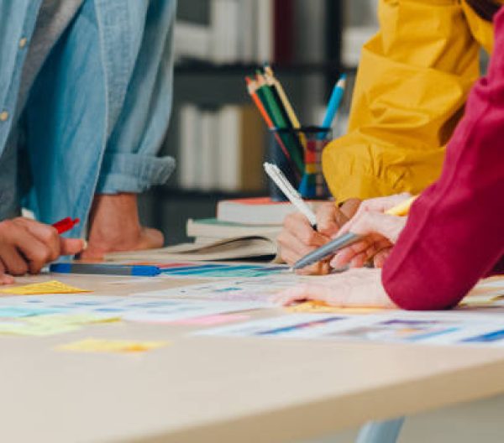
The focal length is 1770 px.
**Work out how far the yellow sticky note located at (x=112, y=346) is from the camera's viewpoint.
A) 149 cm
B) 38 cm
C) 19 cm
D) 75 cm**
A)

